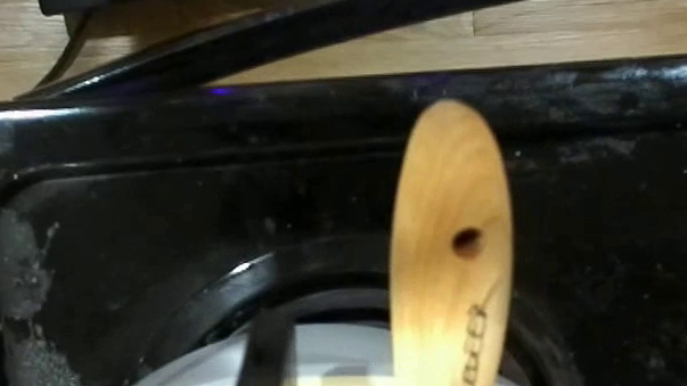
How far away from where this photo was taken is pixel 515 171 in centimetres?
30.9

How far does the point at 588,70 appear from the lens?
11.85 inches

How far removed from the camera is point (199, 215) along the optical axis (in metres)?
0.30

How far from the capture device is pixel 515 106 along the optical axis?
29.9cm

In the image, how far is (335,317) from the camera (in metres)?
0.29

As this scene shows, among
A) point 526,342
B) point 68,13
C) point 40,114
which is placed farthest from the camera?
point 68,13

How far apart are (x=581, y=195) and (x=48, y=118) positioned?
192 millimetres

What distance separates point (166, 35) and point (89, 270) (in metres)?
0.90

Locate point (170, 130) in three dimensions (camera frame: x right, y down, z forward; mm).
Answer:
(-59, -21, 293)

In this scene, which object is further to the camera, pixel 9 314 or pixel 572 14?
pixel 572 14

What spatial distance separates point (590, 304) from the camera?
0.32 metres

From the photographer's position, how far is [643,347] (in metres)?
0.32

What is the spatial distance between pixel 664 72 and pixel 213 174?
0.17m

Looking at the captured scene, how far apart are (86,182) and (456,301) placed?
17.3 centimetres

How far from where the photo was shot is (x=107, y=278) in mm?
301

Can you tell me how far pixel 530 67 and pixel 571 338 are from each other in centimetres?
10.5

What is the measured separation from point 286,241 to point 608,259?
123 millimetres

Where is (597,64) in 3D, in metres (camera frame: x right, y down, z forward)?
(0.092, -0.046, 0.303)

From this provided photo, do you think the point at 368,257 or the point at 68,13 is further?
the point at 68,13

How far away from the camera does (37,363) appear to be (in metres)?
0.30

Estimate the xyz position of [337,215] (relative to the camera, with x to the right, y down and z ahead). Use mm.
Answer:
(-2, 9, 305)

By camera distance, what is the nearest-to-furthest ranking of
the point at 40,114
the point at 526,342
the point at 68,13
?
the point at 40,114 < the point at 526,342 < the point at 68,13

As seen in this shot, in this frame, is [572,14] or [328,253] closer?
[328,253]
